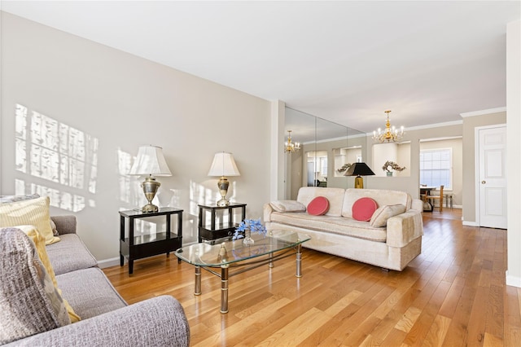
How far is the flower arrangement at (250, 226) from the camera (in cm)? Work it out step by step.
Endpoints: (232, 234), (265, 227)
True span ~ 31.7 cm
Span in the image = sqrt((265 - 232)**2 + (234 - 227)**2) = 34 px
Focal length ~ 260 px
Distance from the camera = focal length * true span / span in the image = 260 * 31.7 / 34 = 242.4 cm
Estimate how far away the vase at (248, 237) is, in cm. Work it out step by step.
Endpoints: (246, 229), (251, 244)
True span ~ 16.2 cm
Span in the image = sqrt((251 - 246)**2 + (244 - 229)**2) = 16 px
Distance from the camera = focal length * true span / span in the image = 260 * 16.2 / 16 = 263.2 cm
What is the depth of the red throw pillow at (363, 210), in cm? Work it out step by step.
Endpoints: (351, 208), (378, 208)
True span ~ 33.4 cm
Span in the image = 378 - 351 = 27 px
Distance from the camera = focal length * true span / span in the image = 260 * 33.4 / 27 = 321.6 cm
